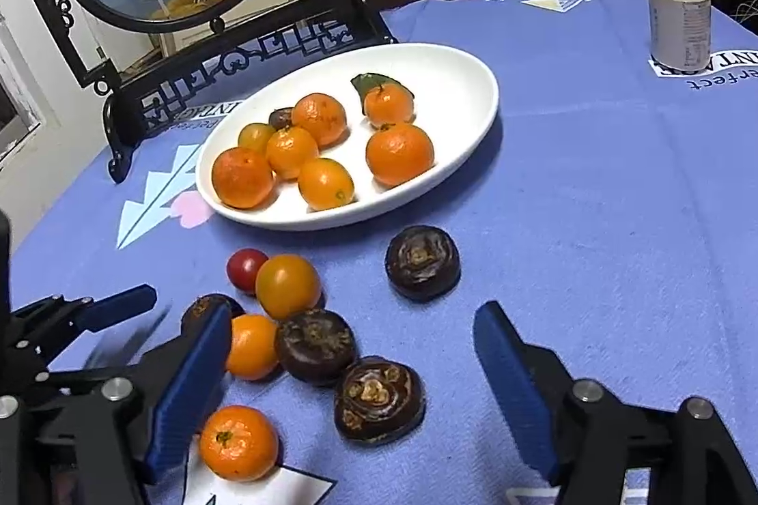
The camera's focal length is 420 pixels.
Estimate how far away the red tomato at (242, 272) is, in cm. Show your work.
Real span ≈ 2.7 cm
Edges: (237, 289), (251, 248)
Apparent span = √((251 − 237)² + (289 − 248)²) = 43 px
Distance from the camera = focal length × real span / apparent span = 420 × 2.7 / 43 = 26.4 cm
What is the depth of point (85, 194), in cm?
48.6
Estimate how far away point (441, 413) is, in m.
0.168
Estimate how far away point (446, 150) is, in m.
0.300
